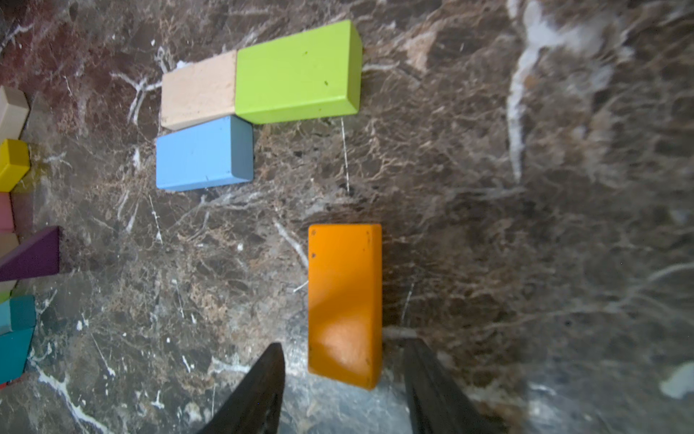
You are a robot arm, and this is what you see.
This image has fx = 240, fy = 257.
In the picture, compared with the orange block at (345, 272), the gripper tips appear lower.
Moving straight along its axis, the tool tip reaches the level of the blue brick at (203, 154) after 6.3cm.
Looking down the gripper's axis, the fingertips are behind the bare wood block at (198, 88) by 8.1cm.
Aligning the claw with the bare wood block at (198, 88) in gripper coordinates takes 8.0cm left and 8.7cm up.
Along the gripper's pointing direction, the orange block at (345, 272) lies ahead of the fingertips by 1.2cm.
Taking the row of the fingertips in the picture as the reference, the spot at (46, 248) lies above it.
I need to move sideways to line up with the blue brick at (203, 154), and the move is 7.5cm left.
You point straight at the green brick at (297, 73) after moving 2.2cm left and 9.2cm up.
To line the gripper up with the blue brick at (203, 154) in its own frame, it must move 5.8cm up.
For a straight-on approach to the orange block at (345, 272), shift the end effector 0.1cm left and 2.8cm up.
